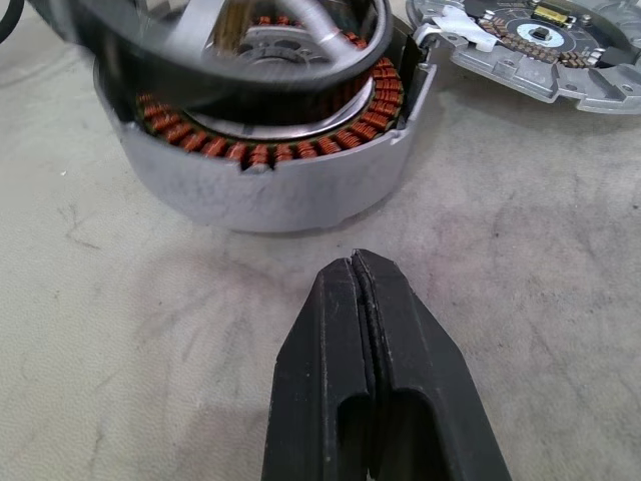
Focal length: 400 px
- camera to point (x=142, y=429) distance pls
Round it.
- 3 in
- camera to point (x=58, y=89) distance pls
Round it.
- 6 in
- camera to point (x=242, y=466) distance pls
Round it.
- 3 in
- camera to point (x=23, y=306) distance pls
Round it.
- 4 in
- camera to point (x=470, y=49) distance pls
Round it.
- 5 in
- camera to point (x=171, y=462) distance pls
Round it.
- 3 in
